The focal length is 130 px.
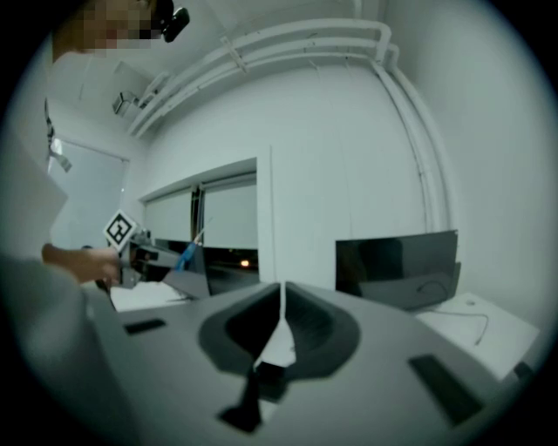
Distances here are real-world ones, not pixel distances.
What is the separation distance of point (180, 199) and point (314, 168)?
148.7 cm

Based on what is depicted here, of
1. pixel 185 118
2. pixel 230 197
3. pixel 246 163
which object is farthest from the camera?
pixel 185 118

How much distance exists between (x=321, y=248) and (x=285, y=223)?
10.54 inches

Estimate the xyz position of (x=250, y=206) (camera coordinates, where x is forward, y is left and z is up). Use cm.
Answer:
(108.3, 26.0, 12.1)

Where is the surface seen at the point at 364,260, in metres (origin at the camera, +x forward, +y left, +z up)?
(0.467, -0.331, -0.156)

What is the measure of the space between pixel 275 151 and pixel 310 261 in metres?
0.786

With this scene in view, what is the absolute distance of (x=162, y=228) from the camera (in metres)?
1.409

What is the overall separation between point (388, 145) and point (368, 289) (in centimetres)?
89.8

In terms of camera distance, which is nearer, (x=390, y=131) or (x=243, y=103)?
(x=390, y=131)

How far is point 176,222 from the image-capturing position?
4.325ft

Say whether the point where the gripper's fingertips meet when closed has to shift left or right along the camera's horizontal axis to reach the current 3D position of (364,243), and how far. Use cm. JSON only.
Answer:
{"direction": "right", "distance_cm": 33.2}

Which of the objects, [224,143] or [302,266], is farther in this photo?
[224,143]

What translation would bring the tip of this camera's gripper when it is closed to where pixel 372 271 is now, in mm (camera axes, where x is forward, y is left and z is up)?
(350, -379, -152)

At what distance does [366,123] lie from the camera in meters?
0.711

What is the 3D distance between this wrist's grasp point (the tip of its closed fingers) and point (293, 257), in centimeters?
71.5

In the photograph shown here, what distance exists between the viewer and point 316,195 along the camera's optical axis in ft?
2.572

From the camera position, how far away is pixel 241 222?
3.597ft

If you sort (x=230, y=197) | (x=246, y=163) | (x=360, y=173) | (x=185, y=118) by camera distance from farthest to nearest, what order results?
(x=185, y=118) > (x=230, y=197) > (x=246, y=163) > (x=360, y=173)

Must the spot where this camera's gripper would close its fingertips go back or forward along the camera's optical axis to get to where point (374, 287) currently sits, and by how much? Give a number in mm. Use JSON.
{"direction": "forward", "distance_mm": 347}

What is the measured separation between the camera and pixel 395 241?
1.397ft

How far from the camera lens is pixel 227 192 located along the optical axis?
1166 mm

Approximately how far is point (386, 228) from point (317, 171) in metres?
0.552

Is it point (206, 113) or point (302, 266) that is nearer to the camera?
point (302, 266)

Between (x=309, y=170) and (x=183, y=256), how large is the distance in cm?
79.7

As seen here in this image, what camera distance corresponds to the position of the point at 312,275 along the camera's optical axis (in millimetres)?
759

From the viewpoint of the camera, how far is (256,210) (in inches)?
41.94

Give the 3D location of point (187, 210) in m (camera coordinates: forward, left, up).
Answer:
(1.266, 1.030, 0.120)
